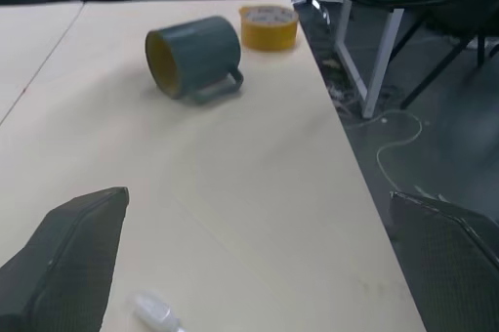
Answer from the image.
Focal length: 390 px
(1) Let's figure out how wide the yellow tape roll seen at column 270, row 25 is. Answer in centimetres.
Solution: Best guess: 8.5 cm.
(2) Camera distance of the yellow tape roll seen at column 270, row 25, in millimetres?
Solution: Looks like 570 mm.
